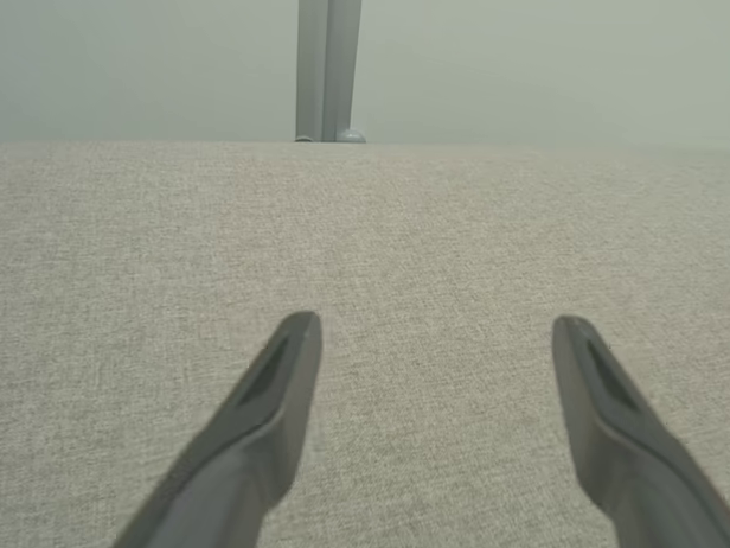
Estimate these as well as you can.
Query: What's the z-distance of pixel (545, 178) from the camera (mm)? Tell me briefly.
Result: Close to 396 millimeters.
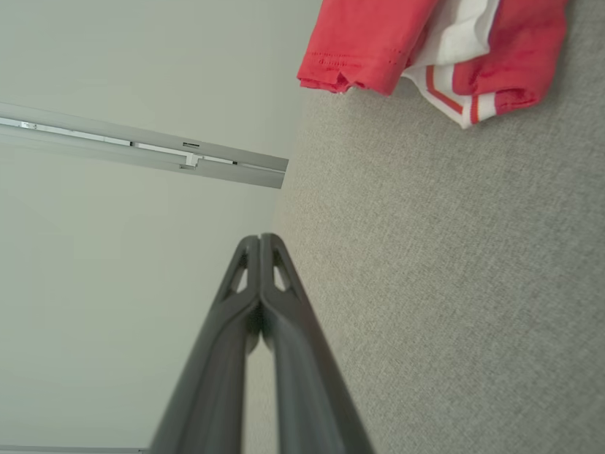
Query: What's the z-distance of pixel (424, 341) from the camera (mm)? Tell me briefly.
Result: Close to 208 millimeters.
